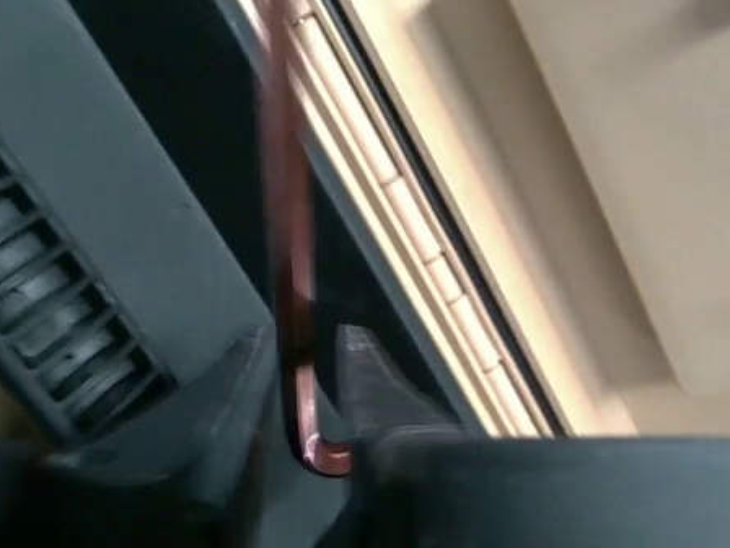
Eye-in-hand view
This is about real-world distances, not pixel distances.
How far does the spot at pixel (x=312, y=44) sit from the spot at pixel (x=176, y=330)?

~9.7 cm

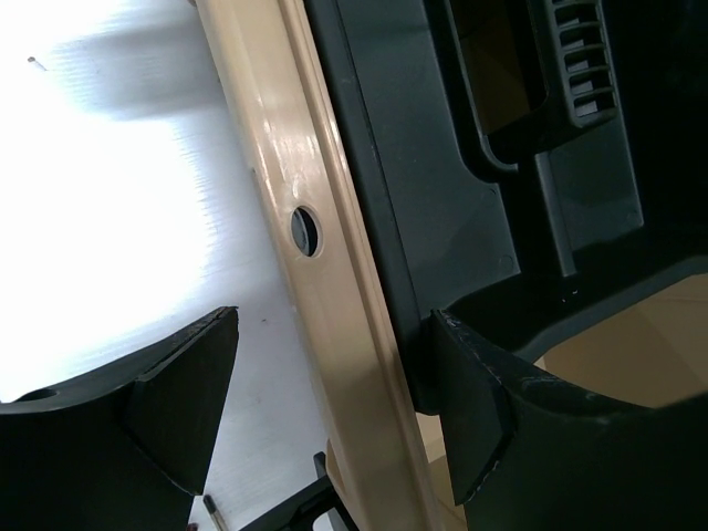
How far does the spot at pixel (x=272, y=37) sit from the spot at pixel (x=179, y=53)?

~18.8 cm

